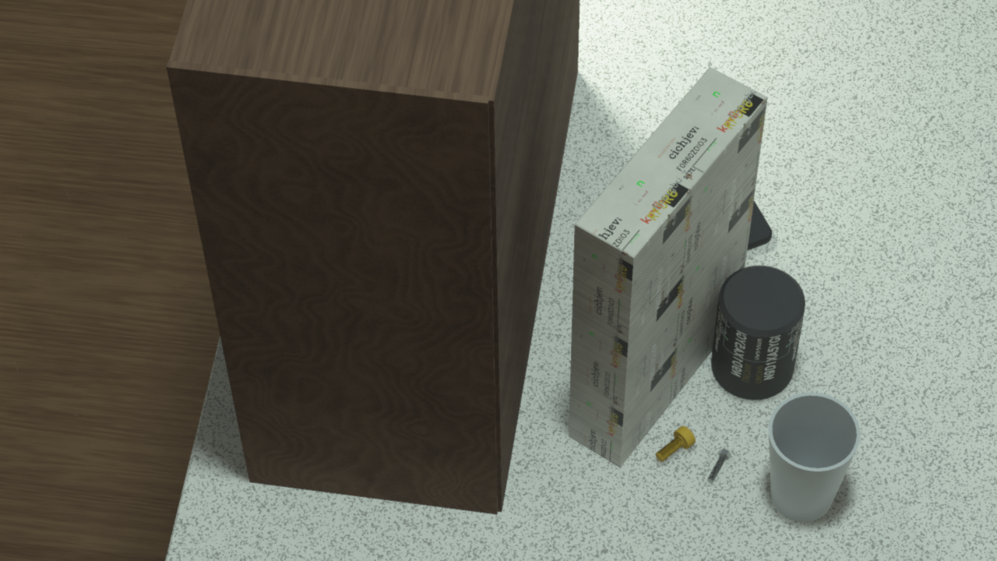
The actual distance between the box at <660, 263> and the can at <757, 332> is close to 0.2 m.
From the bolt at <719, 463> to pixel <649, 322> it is 0.2 m.
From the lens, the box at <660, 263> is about 1.8 m away.
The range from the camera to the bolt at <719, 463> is 2.0 m.
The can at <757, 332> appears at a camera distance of 2.0 m.
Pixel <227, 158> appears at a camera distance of 1.6 m.
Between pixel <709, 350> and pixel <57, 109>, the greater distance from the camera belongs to pixel <57, 109>.
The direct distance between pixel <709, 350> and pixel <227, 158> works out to 0.6 m.
